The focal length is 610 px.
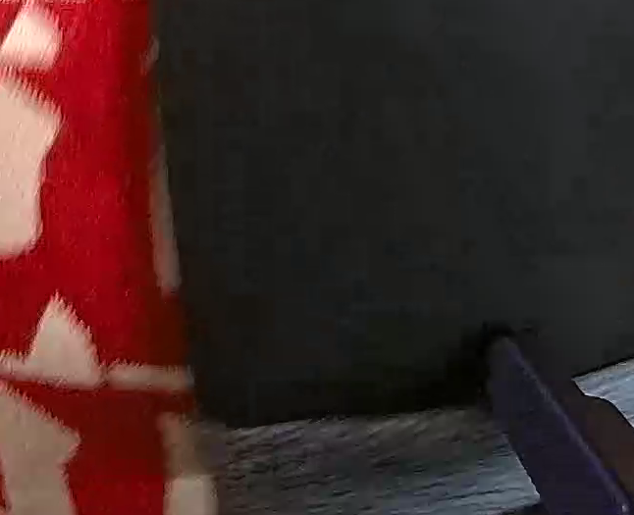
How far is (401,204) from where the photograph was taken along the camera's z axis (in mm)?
123

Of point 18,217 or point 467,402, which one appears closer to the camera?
point 467,402

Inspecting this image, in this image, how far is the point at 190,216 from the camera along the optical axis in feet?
0.415

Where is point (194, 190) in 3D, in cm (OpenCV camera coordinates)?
(-2.6, -1.4, 12.6)

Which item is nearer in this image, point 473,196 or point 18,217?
point 473,196

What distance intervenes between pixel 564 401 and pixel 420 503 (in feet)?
0.160

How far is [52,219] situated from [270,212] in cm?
6.5

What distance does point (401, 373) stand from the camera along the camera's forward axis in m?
0.121

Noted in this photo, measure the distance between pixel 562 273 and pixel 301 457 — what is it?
0.067 metres

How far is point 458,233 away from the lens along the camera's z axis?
0.405 feet

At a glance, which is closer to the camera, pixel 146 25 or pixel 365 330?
pixel 365 330

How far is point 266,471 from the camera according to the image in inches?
4.81

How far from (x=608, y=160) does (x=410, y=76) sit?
0.053m

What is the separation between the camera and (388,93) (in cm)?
12.5

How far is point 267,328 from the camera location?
12.2 cm

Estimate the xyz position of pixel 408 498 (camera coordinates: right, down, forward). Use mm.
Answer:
(22, 54, 128)

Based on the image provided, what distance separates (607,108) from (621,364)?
0.060m

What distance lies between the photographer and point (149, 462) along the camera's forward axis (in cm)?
15.5

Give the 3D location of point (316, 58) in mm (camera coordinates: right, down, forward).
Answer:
(0, -42, 125)

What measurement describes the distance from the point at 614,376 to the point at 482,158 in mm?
60

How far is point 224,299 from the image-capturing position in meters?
0.123
